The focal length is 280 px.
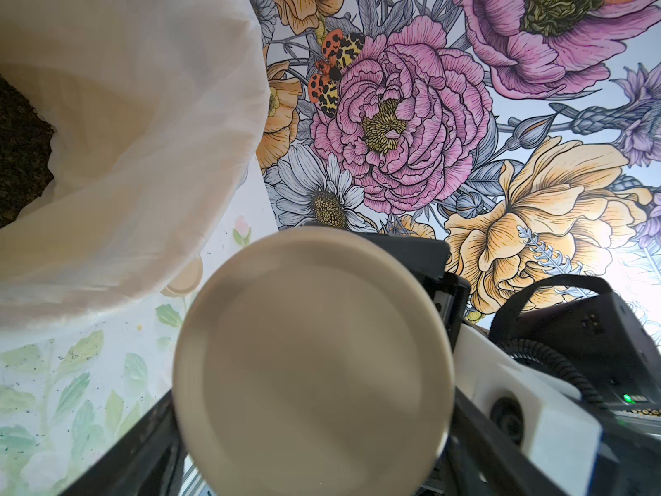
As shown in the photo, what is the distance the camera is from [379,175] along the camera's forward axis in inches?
25.11

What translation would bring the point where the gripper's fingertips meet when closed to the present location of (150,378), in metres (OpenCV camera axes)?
(-0.263, 0.135, 0.310)

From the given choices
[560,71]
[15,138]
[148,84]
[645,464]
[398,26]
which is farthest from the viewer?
[398,26]

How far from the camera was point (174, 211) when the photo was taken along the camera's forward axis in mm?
179

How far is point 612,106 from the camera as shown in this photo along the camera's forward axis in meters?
0.457

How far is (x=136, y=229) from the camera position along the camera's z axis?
18.0 cm

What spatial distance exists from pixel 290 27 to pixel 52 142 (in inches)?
19.65

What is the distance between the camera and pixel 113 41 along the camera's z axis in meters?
0.231

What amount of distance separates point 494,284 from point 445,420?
0.647 meters

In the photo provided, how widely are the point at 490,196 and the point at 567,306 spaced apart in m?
0.445

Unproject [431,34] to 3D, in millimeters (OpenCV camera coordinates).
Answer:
(181, -361, 504)

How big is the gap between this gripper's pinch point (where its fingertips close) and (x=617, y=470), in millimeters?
100

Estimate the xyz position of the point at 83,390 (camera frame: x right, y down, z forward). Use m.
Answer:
(-0.307, 0.166, 0.333)

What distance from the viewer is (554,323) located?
18.2cm

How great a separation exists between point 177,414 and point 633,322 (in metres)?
0.236

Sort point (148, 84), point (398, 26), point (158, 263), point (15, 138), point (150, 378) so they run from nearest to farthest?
point (158, 263) → point (148, 84) → point (15, 138) → point (150, 378) → point (398, 26)

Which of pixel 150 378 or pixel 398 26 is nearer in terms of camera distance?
pixel 150 378

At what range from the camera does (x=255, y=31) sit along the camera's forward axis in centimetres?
21.8

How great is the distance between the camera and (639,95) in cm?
44.0

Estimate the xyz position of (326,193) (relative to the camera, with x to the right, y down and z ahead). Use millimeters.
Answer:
(-12, -130, 706)

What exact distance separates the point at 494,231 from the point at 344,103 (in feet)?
1.331

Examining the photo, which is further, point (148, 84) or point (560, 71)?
point (560, 71)

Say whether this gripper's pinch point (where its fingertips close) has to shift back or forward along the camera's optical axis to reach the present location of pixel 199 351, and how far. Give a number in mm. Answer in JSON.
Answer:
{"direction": "back", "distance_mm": 18}

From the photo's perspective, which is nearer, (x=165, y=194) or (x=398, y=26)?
(x=165, y=194)

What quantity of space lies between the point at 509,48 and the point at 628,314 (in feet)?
1.571

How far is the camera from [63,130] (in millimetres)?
287

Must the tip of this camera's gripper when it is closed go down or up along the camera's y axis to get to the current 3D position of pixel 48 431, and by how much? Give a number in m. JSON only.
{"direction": "down", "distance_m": 0.147}
